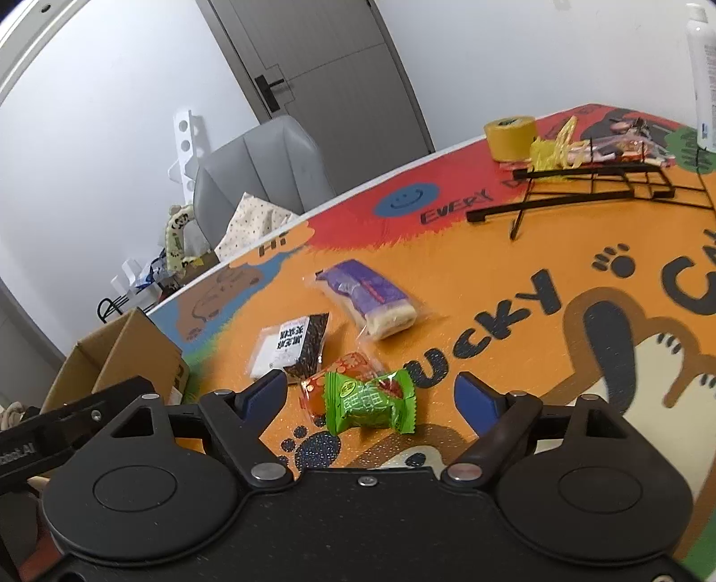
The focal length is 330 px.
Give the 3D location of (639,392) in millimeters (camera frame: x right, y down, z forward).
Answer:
(165, 58, 147)

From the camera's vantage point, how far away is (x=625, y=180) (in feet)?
0.932

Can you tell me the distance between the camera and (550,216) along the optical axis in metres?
0.301

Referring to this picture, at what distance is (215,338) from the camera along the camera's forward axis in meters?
0.382

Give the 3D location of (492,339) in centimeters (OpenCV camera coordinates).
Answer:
(9.0, 3.1, 22.8)

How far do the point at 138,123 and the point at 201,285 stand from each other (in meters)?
1.679

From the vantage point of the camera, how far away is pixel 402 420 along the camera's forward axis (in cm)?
19.5

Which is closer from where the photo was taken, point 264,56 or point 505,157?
point 505,157

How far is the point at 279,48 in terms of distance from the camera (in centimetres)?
142.7

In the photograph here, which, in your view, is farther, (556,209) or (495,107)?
(495,107)

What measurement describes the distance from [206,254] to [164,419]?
5.884 ft

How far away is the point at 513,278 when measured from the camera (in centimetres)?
26.3

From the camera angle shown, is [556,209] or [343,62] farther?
[343,62]

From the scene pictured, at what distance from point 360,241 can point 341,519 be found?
1.246ft

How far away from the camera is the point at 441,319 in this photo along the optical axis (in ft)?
0.865

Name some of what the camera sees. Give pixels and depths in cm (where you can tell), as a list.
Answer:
- green-wrapped candy [368,405]: 19.3 cm
- table [515,381]: 19.6 cm
- orange-wrapped candy [316,393]

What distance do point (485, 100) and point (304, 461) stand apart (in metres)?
1.328

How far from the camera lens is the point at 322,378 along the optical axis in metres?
0.228
